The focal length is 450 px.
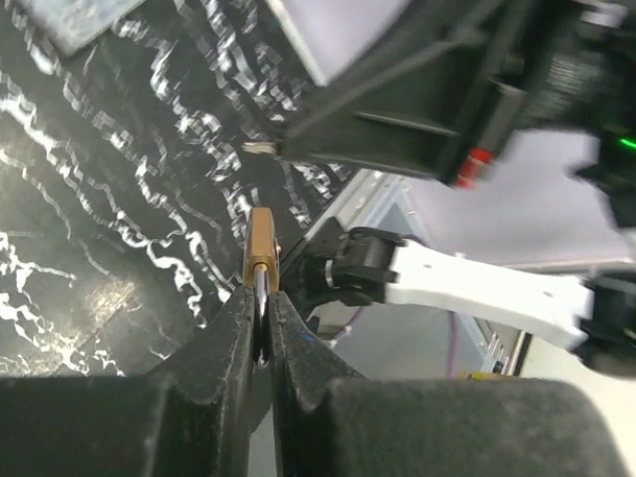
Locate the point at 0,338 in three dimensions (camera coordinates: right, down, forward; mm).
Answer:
(-278, 88, 363)

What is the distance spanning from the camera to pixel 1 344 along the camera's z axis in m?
0.363

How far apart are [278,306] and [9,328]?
36.6 cm

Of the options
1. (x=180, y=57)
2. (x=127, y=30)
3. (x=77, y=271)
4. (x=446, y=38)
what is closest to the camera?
(x=446, y=38)

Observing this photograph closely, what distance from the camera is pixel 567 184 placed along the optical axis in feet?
2.246

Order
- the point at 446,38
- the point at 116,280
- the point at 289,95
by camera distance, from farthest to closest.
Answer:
1. the point at 289,95
2. the point at 116,280
3. the point at 446,38

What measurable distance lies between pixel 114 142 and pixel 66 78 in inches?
3.01

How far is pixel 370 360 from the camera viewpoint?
719 mm

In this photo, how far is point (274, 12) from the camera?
2.160 feet

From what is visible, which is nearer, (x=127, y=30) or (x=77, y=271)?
(x=77, y=271)

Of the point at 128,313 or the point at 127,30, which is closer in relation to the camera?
the point at 128,313

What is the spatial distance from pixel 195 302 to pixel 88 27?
311 mm

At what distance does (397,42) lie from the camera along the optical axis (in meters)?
0.202

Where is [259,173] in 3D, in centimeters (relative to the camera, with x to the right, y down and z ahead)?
(-7.9, -8.6, 60.1)

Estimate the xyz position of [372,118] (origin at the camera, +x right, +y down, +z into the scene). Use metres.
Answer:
(0.024, -0.054, 0.207)

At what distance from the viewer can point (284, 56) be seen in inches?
26.05

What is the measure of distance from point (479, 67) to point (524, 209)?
600 mm

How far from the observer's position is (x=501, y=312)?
0.493 metres

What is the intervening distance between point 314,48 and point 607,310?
52.5 cm

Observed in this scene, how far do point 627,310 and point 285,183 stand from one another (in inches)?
16.05

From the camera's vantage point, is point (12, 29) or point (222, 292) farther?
point (222, 292)

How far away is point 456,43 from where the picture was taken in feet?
0.628

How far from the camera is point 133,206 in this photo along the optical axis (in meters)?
0.467
